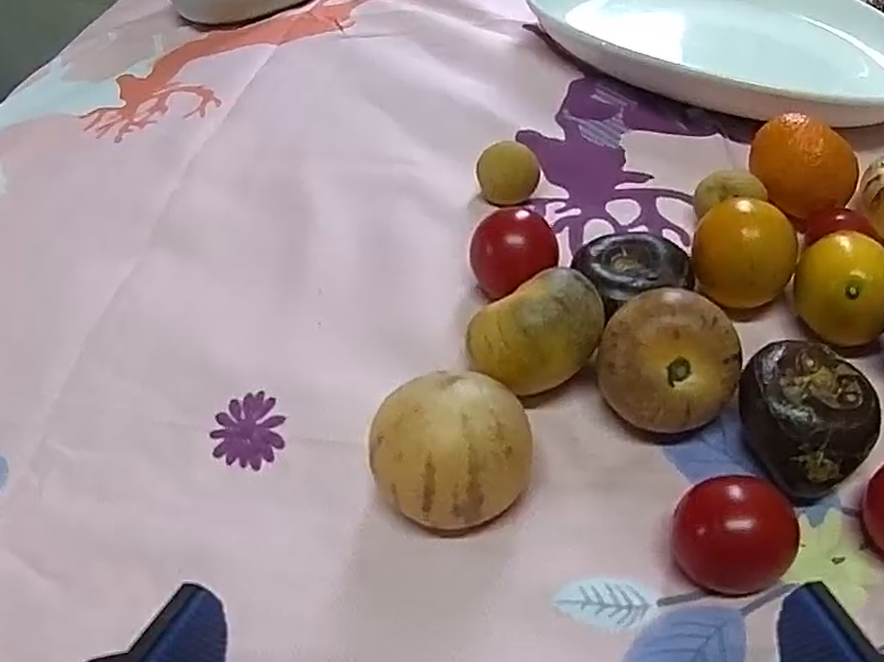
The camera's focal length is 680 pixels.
To widen the gap between the small red tomato @ [735, 531] and the pale striped round fruit @ [448, 442], which way in the picture should the small red tomato @ [735, 531] be slid, right or left?
A: left B: right
B
Suppose the pale striped round fruit @ [448, 442] gets packed so it sits right over the small red tomato @ [735, 531]. In the photo, does the pale striped round fruit @ [448, 442] move left or right?
A: right B: left
A
Starting from the middle of the photo, should the arm slide right or left to touch the white oval plate @ [723, 36]?
A: left B: right
B
